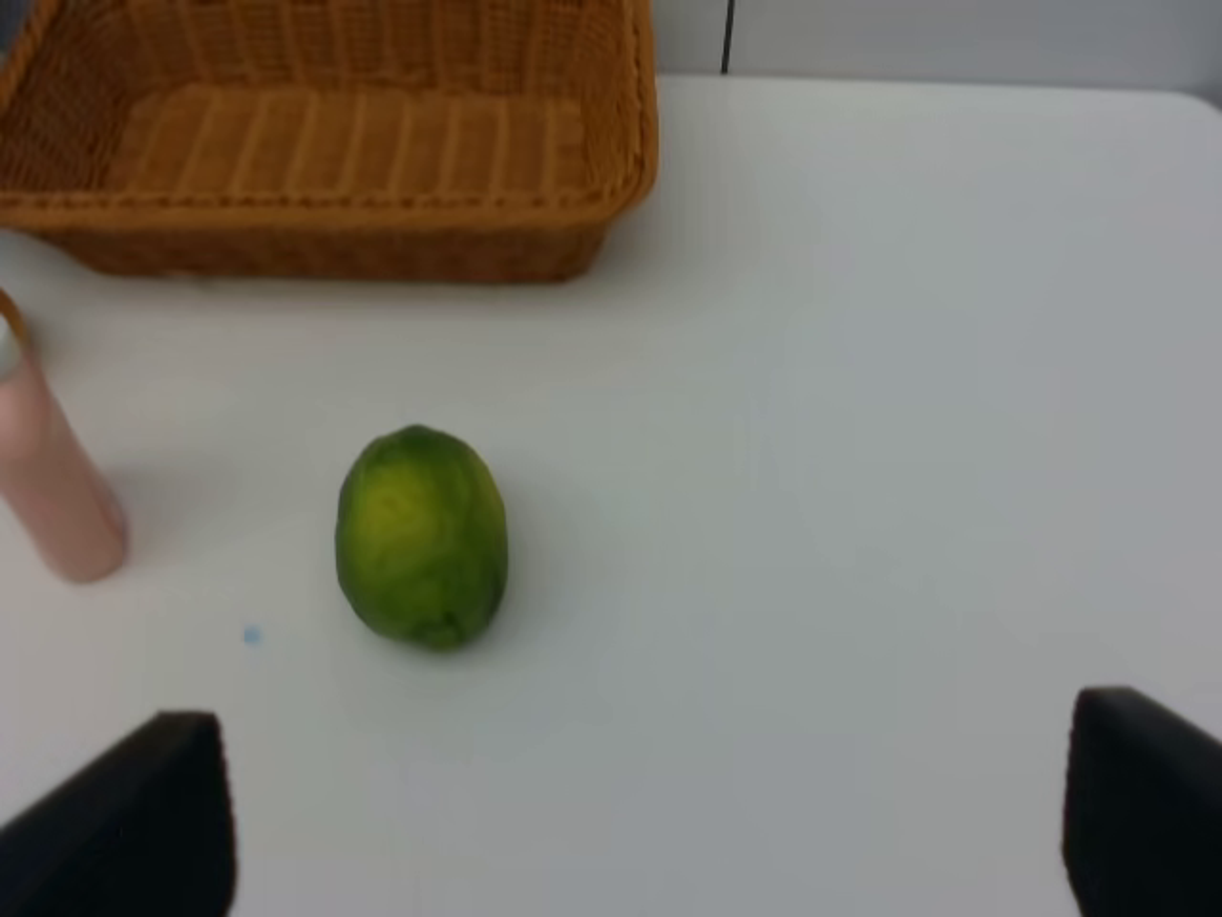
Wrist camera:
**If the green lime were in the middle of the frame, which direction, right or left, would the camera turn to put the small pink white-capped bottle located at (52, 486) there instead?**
left

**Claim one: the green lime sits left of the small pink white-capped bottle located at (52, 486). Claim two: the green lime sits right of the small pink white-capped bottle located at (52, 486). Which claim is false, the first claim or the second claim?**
the first claim

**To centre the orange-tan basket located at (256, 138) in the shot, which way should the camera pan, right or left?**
left

